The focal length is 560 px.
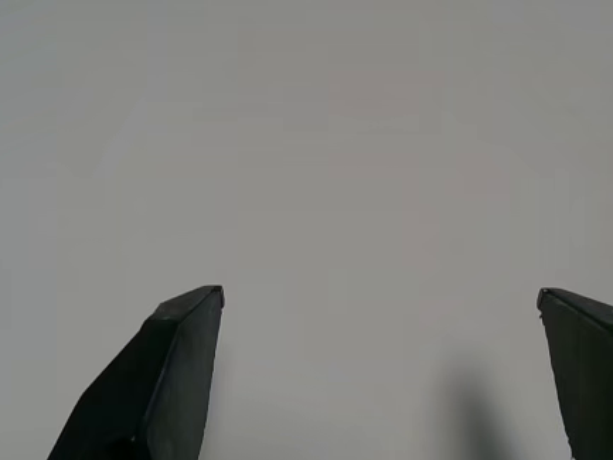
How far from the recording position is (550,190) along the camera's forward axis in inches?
8.84

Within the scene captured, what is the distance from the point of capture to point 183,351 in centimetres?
9.5

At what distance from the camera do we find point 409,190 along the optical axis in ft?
0.730

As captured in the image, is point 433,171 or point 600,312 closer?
point 600,312

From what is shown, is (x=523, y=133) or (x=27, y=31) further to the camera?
(x=27, y=31)

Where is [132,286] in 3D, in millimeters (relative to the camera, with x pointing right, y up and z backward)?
(-58, -19, -187)

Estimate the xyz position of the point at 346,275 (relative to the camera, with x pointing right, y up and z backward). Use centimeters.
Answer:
(1.4, -1.5, -18.9)

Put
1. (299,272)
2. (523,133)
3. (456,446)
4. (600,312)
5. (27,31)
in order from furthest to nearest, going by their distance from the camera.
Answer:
(27,31)
(523,133)
(299,272)
(456,446)
(600,312)

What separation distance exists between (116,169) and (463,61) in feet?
0.621

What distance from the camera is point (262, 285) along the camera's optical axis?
0.185 meters

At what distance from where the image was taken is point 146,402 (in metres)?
0.078

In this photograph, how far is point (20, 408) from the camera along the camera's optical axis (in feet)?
0.506

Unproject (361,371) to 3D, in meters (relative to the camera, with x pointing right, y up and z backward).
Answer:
(0.016, -0.042, -0.163)

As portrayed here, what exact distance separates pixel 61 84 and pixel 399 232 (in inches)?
7.65

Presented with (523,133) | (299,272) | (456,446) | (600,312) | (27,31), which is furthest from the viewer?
(27,31)

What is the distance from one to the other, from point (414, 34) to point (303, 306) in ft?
0.700

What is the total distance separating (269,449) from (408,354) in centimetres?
5.1

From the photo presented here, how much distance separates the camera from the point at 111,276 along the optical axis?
0.191 m

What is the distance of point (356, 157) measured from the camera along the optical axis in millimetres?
238

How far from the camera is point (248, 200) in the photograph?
0.216 meters

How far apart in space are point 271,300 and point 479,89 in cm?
17.0

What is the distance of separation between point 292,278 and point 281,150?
73 mm

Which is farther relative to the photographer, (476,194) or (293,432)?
(476,194)
